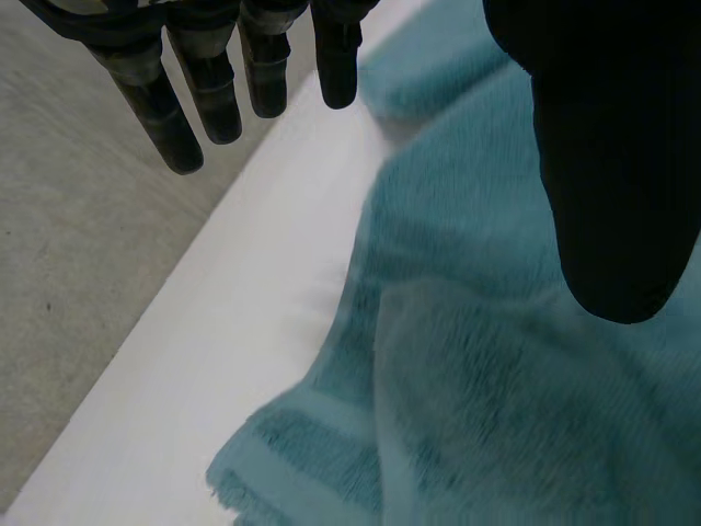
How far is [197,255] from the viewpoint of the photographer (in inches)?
22.84

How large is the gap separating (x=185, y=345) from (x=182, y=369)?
3.2 cm

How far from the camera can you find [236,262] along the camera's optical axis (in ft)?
1.601

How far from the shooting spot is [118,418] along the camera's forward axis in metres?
0.455

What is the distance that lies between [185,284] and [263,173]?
0.182 metres

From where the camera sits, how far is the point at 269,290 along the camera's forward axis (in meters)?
0.408

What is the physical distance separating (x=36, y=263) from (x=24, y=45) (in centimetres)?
25.6

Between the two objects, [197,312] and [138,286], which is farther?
[138,286]

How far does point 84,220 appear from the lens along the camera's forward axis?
548 mm

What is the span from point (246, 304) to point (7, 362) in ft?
1.097

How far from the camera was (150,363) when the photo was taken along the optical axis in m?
0.482

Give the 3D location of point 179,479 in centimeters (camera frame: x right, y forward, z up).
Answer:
(-13.1, 32.5, -16.2)

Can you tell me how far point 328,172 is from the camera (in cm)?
47.1

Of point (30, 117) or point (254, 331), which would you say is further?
point (30, 117)

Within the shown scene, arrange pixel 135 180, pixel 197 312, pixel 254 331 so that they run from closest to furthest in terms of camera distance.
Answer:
pixel 254 331
pixel 197 312
pixel 135 180

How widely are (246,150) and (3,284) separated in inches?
14.20

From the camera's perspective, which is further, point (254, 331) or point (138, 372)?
point (138, 372)

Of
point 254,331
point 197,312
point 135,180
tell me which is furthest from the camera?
point 135,180

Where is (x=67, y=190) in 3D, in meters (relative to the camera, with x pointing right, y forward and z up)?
(-0.356, 0.534, 0.096)

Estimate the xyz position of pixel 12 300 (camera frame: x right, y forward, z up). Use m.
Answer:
(-0.406, 0.510, -0.041)

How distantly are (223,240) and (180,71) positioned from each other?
25.6cm

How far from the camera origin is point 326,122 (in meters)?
0.557

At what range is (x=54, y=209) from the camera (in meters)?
0.528
